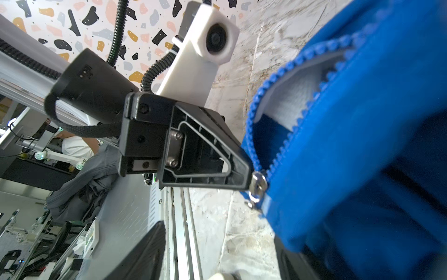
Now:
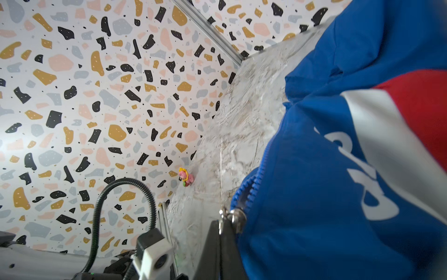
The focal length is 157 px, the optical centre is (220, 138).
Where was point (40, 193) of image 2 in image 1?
[43, 35]
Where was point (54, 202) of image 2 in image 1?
[59, 53]
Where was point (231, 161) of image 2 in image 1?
[273, 40]
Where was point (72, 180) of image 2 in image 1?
[78, 33]
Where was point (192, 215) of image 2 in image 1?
[207, 102]
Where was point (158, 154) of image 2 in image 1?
hidden
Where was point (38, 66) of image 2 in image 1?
out of view
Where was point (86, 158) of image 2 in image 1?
[94, 9]
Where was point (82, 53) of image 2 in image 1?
out of view
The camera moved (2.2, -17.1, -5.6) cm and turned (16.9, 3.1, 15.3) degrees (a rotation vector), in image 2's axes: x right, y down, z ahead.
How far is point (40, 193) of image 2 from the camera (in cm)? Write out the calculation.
In image 1: (43, 35)
Lens distortion: small, but non-square pixels can throw off triangulation
Depth ≈ 54.1 cm
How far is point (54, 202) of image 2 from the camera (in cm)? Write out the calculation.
In image 1: (59, 53)
Lens distortion: small, but non-square pixels can throw off triangulation
Depth ≈ 56.1 cm
